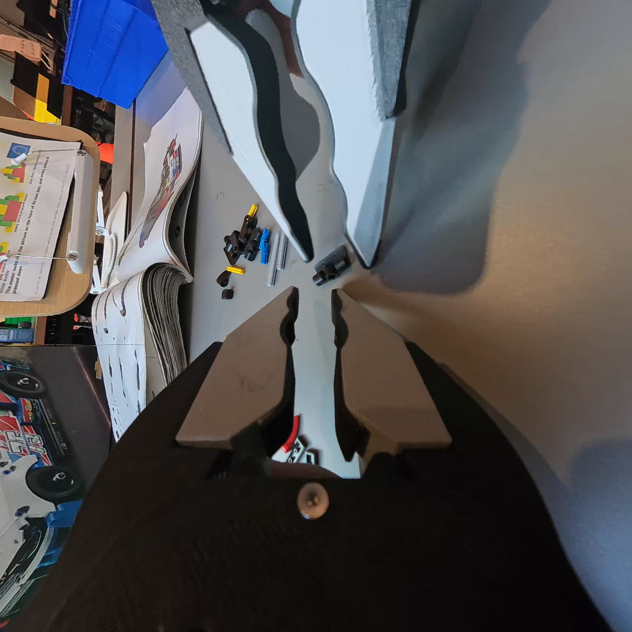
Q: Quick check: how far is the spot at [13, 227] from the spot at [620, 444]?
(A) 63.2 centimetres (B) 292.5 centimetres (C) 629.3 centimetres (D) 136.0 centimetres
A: A
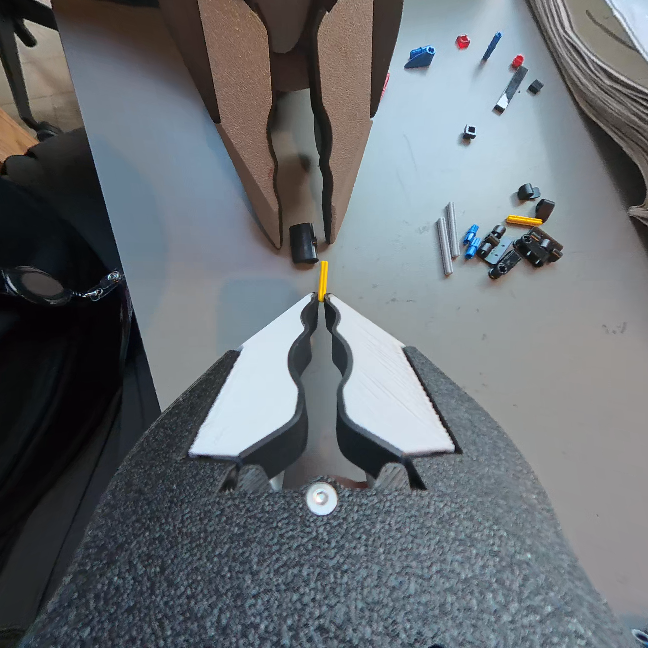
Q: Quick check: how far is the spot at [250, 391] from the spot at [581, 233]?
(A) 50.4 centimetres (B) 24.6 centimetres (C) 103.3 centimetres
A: B
